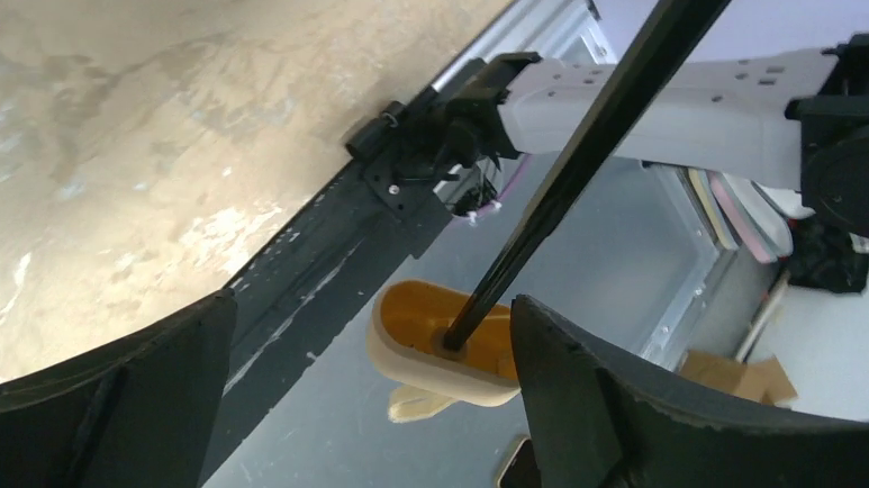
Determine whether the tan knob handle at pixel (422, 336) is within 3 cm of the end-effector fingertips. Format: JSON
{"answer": true}
